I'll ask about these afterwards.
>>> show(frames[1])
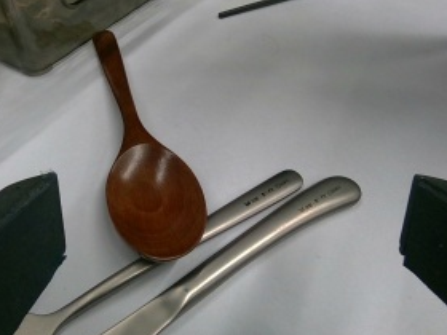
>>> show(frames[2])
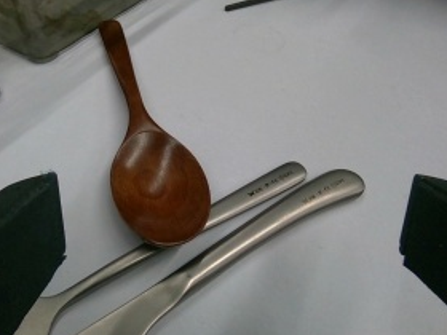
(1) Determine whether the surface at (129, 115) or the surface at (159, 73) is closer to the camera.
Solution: surface at (129, 115)
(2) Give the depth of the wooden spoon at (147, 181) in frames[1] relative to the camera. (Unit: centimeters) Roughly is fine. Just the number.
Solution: 15
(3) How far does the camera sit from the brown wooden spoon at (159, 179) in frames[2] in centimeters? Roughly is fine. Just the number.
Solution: 15
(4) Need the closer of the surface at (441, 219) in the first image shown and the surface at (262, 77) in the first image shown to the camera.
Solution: surface at (441, 219) in the first image shown
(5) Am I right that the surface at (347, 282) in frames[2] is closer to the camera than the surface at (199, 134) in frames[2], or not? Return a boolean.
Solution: True
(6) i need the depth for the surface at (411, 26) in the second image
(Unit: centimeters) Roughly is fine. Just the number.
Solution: 31
